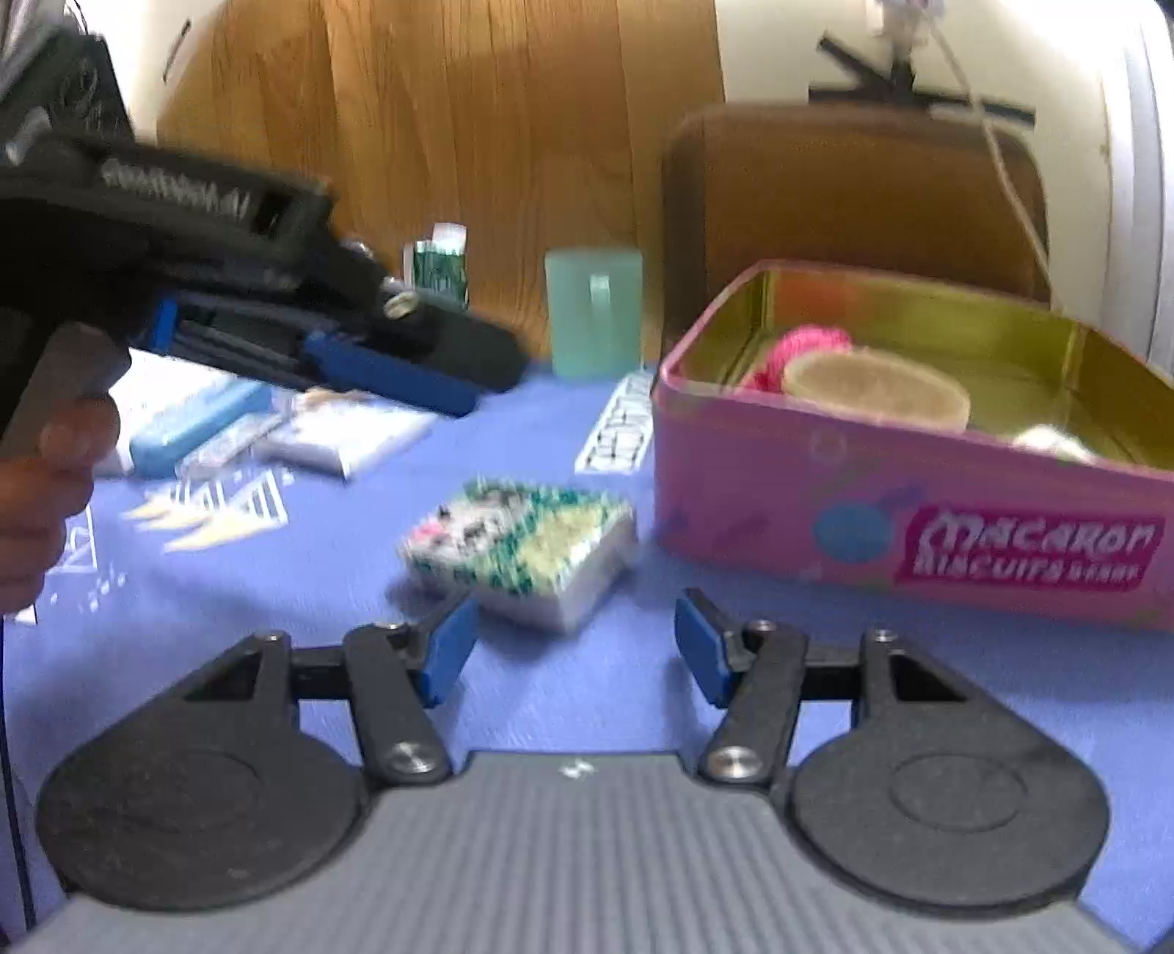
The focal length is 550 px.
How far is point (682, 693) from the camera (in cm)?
14.7
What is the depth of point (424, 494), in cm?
26.5
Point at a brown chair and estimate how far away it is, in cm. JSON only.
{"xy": [852, 199], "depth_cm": 35.8}
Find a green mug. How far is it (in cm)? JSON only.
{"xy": [595, 320], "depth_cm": 38.0}
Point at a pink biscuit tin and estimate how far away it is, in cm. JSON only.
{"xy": [910, 514], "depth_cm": 15.0}
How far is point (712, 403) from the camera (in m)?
0.169
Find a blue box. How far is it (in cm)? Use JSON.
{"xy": [199, 430], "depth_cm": 33.0}
